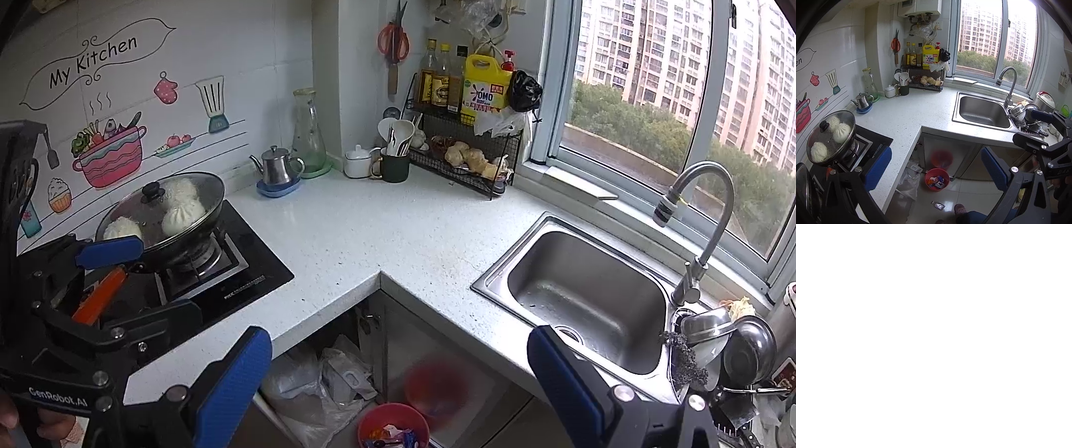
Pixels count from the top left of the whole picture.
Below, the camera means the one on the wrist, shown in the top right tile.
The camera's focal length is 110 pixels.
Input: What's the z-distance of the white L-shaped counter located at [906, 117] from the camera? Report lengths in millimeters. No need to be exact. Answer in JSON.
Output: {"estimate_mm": 589}
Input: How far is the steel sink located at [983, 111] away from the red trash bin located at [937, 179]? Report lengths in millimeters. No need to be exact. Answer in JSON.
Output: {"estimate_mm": 783}
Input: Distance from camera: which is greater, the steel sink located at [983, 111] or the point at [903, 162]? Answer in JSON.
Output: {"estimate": "steel sink located at [983, 111]"}
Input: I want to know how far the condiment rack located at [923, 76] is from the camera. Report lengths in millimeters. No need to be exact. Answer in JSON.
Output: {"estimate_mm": 851}
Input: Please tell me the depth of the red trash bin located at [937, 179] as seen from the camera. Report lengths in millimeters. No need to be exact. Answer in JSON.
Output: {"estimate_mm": 907}
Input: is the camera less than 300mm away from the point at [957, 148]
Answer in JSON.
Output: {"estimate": false}
